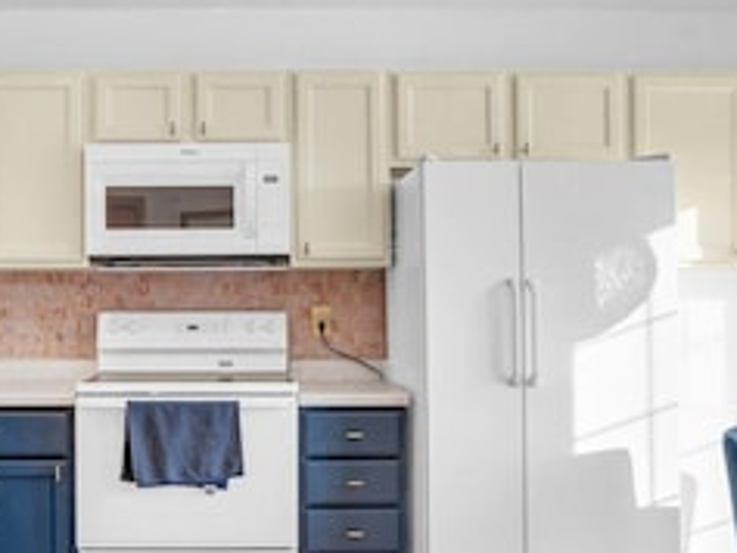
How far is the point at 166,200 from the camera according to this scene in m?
3.80

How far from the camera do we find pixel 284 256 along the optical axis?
3906 mm

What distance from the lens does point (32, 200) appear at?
12.5 feet

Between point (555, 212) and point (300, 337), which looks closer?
point (555, 212)

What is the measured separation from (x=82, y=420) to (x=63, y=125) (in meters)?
1.14

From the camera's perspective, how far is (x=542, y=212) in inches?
140

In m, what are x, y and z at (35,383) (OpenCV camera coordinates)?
(-1.30, 0.42, 3.91)

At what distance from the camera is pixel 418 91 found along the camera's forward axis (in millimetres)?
3998

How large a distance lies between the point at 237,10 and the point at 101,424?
5.86 feet

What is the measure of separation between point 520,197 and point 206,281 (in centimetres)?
134

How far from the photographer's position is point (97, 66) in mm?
4129

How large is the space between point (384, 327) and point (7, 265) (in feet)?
4.98

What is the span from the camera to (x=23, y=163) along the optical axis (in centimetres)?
381

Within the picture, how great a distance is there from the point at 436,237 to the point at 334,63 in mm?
1113

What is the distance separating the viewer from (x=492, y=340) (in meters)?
3.53

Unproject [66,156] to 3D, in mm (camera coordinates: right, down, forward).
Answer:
(-1145, -452, 3828)

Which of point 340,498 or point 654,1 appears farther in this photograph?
point 654,1

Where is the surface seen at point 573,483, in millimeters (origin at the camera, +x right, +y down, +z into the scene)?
(666, 691, 3552)

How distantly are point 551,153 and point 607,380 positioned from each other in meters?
0.95

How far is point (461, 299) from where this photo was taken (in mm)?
3531

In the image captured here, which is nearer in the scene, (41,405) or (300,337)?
(41,405)
